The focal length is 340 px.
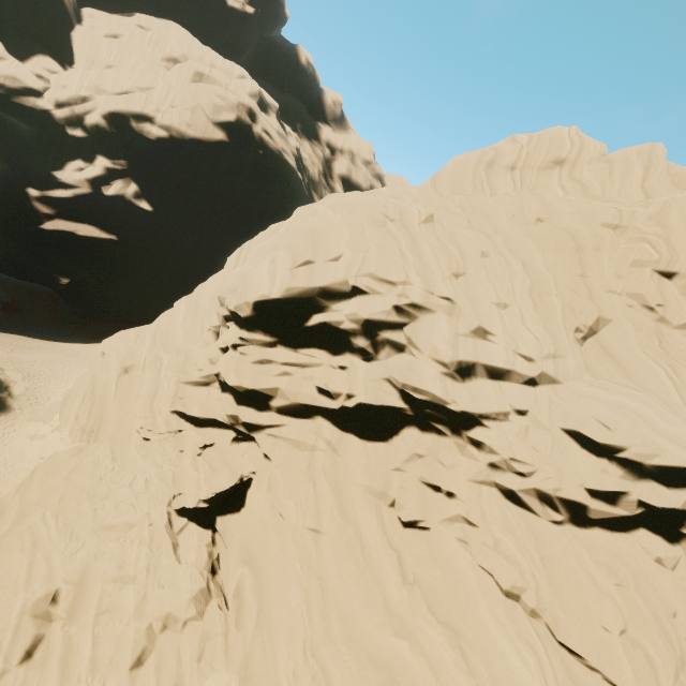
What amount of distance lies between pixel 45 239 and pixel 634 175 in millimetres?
58169

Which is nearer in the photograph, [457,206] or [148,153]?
[457,206]

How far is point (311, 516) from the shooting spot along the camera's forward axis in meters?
14.9

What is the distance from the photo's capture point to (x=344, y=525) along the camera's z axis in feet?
48.5

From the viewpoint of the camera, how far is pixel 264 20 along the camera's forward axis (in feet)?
220

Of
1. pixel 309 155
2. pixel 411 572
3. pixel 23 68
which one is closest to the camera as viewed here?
pixel 411 572

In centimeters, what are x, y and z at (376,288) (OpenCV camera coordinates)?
(149, -238, 1511)

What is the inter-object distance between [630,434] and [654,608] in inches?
224

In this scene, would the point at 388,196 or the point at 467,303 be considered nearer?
the point at 467,303

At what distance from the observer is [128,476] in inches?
625

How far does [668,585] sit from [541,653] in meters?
5.14

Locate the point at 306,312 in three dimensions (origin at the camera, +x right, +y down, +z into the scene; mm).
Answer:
(-1776, -1467, 16469)

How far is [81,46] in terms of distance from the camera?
43.5 meters

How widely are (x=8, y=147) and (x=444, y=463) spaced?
58.3m

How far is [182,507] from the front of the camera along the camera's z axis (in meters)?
16.3

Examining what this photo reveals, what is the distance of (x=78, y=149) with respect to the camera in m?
43.1

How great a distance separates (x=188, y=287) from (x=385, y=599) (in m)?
49.5

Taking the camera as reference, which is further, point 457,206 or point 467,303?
point 457,206

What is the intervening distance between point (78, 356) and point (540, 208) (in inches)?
1809

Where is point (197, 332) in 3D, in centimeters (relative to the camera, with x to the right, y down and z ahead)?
(-1079, -76, 2548)

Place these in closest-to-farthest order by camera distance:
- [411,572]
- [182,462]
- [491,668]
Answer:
1. [491,668]
2. [411,572]
3. [182,462]

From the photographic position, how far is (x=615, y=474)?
41.8ft

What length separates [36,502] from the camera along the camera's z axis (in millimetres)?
13930
